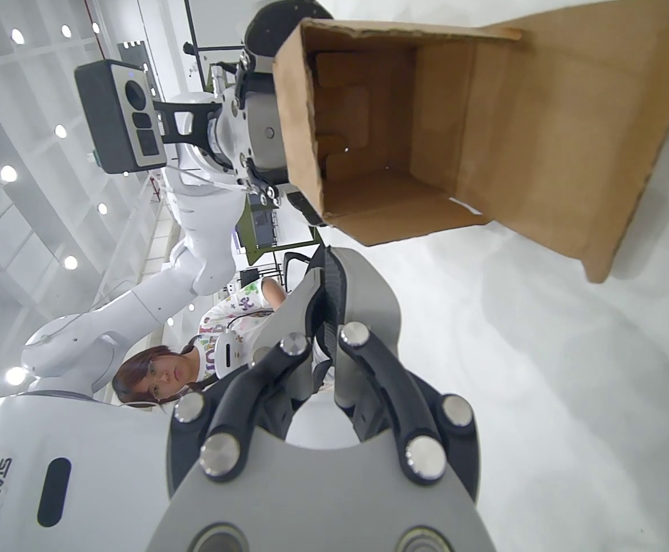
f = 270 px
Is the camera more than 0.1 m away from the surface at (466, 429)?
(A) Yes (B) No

B

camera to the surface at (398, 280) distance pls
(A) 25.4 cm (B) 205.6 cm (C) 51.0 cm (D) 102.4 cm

A

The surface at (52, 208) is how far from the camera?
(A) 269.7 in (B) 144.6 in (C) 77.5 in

B

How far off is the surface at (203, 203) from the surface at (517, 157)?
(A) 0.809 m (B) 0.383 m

B

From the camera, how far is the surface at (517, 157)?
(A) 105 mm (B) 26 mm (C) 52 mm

A

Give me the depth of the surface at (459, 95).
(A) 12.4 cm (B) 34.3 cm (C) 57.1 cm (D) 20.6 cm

A

